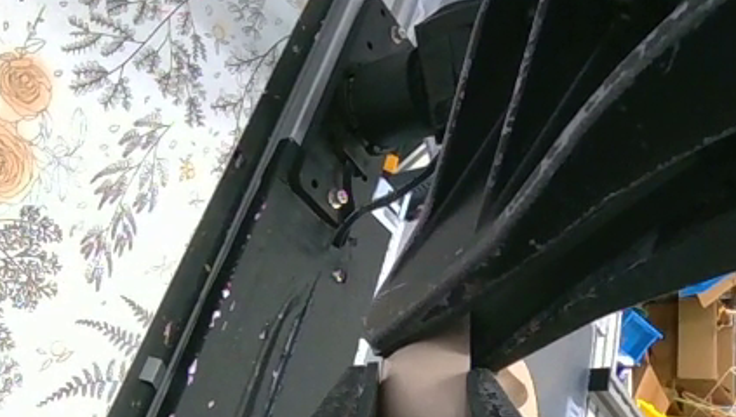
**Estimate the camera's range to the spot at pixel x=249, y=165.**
About 48.1 cm from the camera.

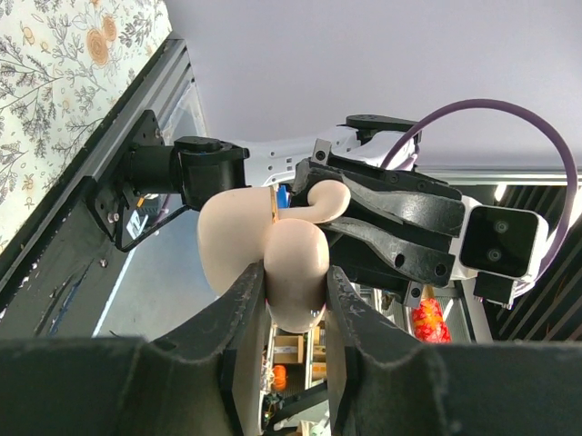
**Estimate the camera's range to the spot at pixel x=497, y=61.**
About 69.8 cm from the camera.

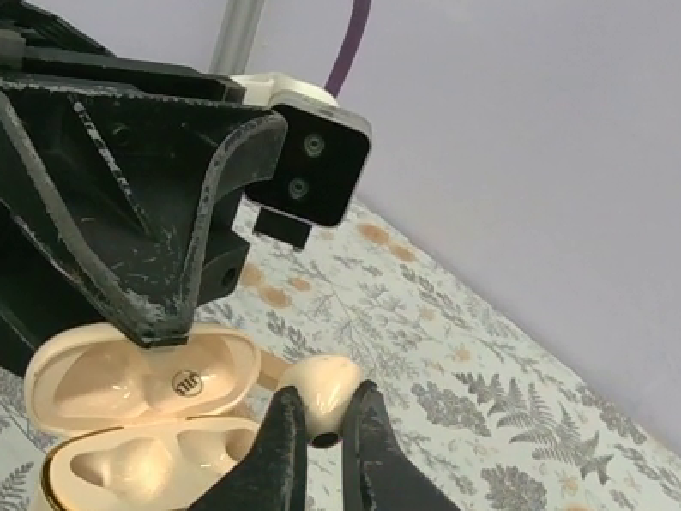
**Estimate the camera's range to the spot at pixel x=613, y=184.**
About 69.1 cm from the camera.

